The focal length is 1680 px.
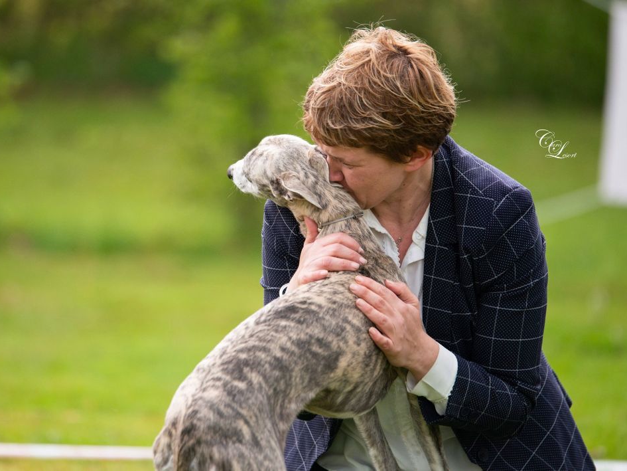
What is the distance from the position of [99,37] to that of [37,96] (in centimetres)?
200

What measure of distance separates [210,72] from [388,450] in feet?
53.9

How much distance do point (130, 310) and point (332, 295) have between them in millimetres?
13575

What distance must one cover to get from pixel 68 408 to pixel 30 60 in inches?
1039

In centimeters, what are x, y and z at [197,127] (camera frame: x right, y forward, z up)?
(-156, 2255, 144)

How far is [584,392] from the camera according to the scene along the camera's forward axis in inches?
531

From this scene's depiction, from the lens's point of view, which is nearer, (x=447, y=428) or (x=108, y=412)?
(x=447, y=428)

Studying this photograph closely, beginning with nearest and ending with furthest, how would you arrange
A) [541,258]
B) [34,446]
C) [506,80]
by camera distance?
[541,258] → [34,446] → [506,80]

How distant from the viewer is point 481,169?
605cm

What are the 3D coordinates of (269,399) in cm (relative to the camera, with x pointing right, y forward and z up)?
(-13, 504, -49)

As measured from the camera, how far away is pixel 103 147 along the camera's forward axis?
3371 cm

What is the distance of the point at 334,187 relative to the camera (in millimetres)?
6230

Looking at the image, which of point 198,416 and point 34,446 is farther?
point 34,446

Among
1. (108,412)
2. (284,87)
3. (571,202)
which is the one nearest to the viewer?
(108,412)

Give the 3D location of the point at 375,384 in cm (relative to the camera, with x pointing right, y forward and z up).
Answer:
(21, 572, -51)

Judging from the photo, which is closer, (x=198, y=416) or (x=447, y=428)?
(x=198, y=416)

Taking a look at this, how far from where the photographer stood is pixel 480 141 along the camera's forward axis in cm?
3330

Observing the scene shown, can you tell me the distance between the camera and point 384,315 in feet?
18.2

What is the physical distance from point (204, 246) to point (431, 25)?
14338 millimetres

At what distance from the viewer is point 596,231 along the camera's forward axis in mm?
26025

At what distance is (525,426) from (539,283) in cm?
59

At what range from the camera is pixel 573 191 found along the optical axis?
29.7 m

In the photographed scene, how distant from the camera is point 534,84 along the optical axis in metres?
36.4
